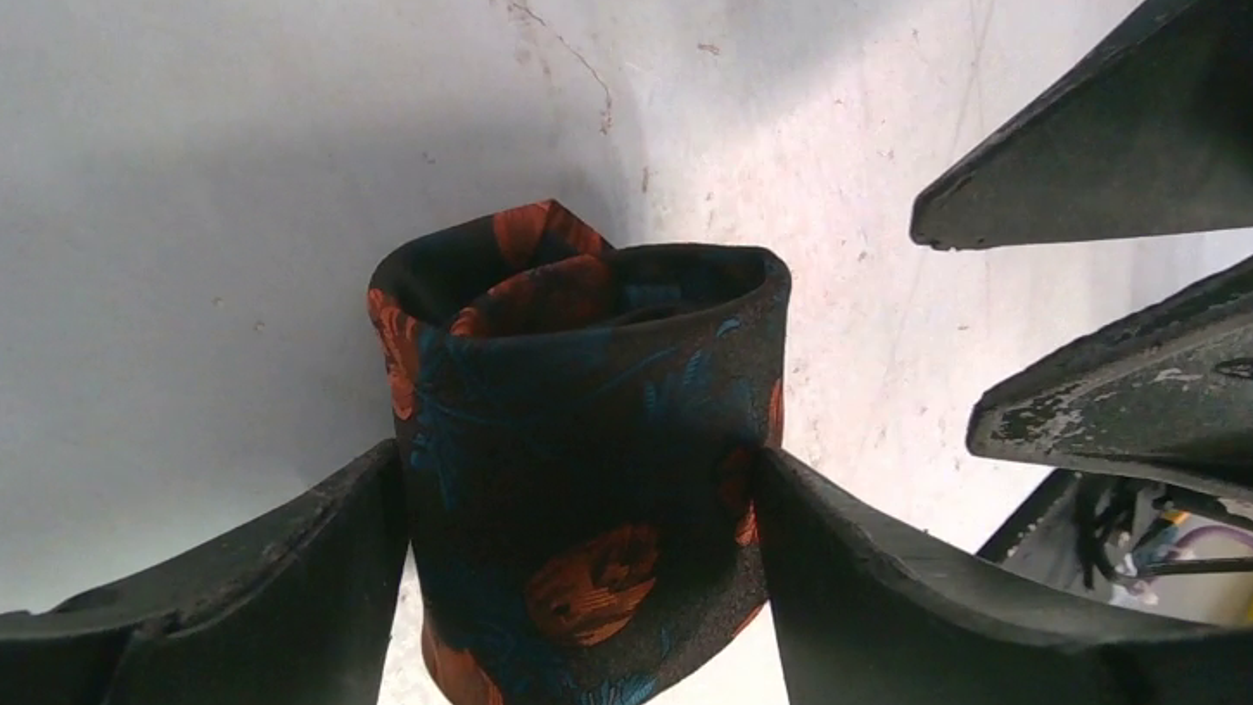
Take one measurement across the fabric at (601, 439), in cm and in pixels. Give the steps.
True size: about 10.1 cm
Edges: (566, 209), (642, 702)
Apparent size = sqrt((642 - 566)^2 + (702 - 209)^2) = 499 px
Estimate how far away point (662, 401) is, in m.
0.112
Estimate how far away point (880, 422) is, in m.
0.264
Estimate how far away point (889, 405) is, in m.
0.266
